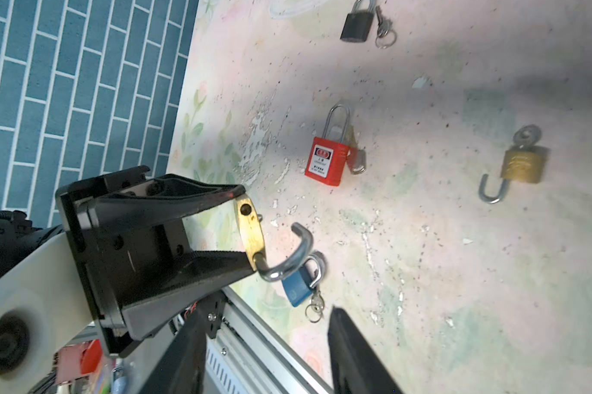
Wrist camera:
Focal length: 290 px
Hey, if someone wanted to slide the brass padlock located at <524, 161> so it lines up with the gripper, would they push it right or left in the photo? left
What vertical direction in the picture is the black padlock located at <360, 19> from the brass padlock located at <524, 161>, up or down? up
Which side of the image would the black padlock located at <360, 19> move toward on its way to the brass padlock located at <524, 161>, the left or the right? right
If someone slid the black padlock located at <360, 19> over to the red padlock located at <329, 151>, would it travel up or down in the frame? down
